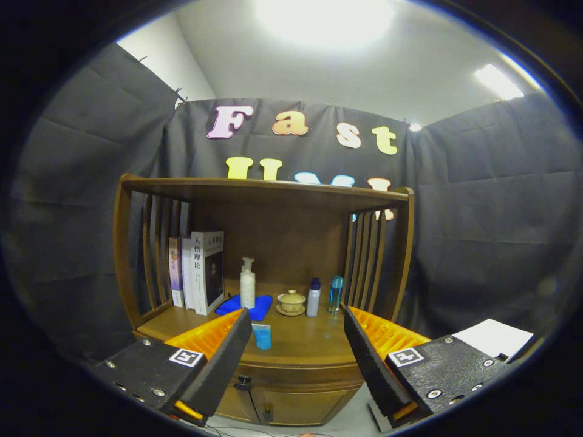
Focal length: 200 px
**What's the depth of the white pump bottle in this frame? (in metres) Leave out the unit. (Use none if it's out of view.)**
0.506

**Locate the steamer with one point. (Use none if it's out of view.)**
none

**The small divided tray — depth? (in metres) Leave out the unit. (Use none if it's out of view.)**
none

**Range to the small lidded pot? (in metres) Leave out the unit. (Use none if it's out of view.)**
0.492

